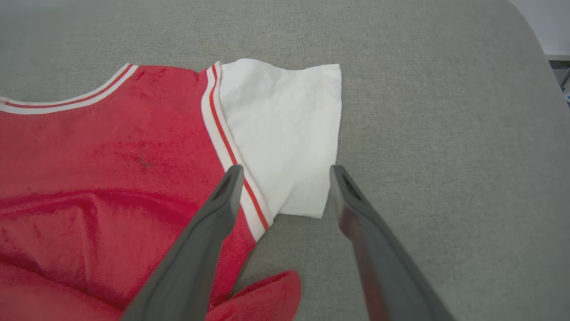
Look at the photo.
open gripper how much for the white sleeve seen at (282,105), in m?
About 0.089 m, judging by the image.

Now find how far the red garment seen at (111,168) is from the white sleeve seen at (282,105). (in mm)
153 mm or so.

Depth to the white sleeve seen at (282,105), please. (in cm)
Maybe 19.1 cm.

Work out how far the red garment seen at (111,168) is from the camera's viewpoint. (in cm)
About 17.7 cm from the camera.

